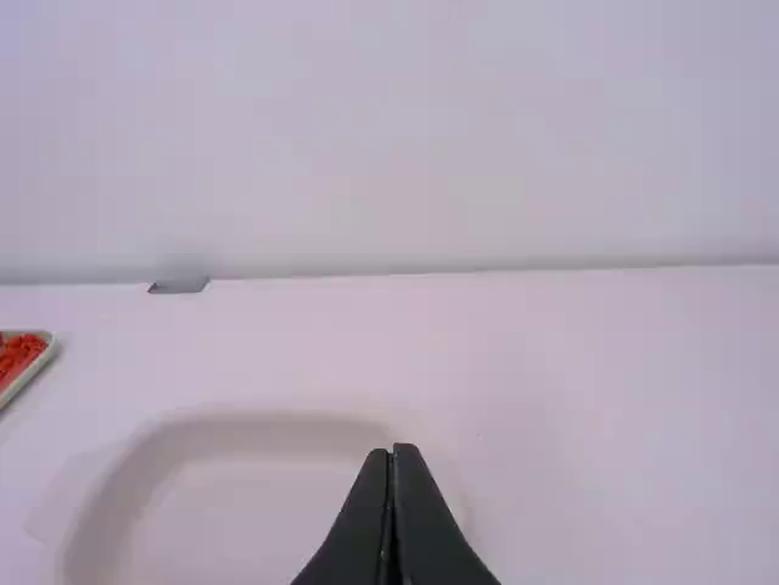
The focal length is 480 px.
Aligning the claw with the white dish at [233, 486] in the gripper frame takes 10.7 cm left and 18.0 cm down.
